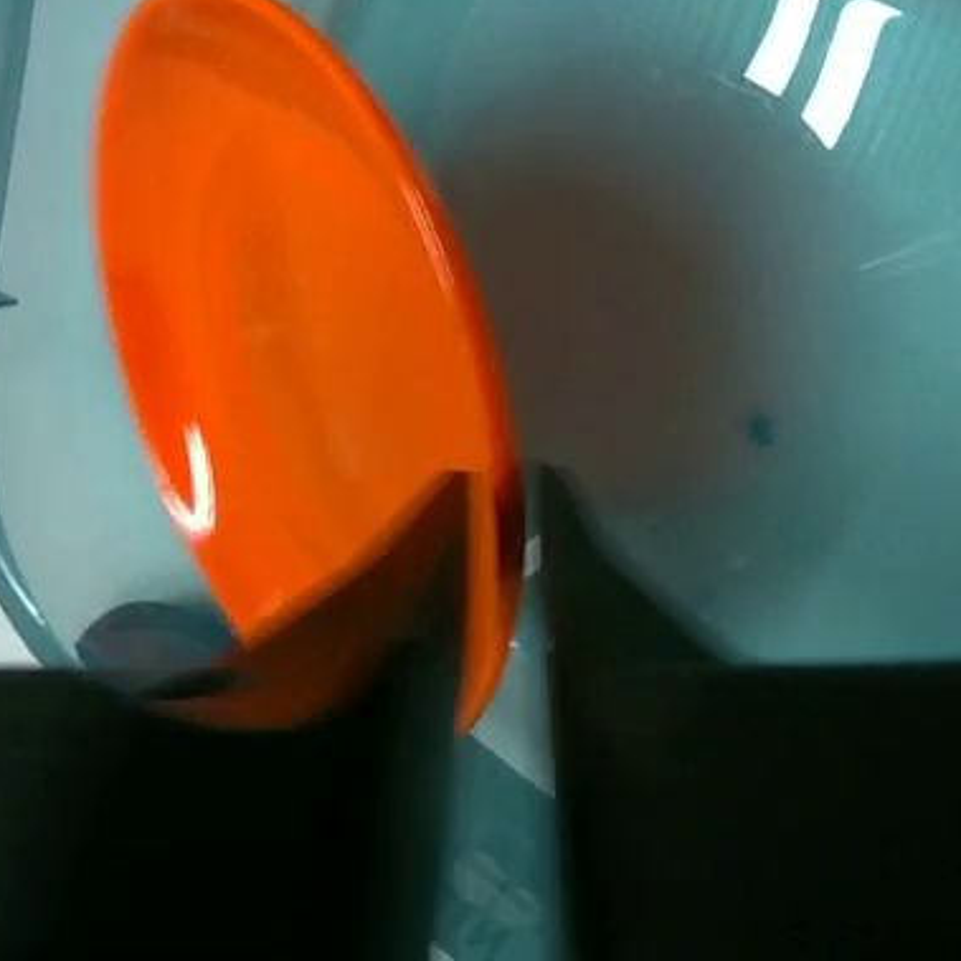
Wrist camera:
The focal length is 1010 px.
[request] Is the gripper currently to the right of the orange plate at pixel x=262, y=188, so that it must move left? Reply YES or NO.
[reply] YES.
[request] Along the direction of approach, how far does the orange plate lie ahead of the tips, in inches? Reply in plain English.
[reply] Around 2.7 inches to go.
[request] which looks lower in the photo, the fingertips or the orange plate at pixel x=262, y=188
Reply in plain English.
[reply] In the photo, the fingertips appear lower than the orange plate at pixel x=262, y=188.
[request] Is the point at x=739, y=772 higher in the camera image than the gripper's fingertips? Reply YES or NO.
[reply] NO.
